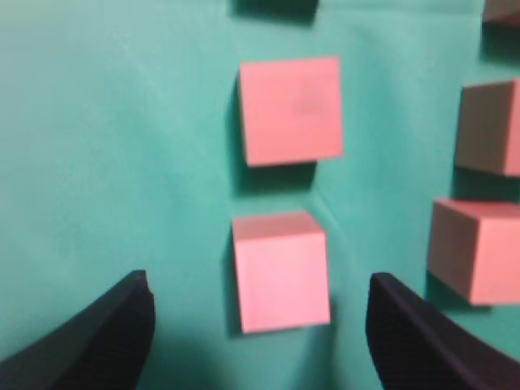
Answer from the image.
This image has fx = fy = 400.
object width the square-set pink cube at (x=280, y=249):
1.2 inches
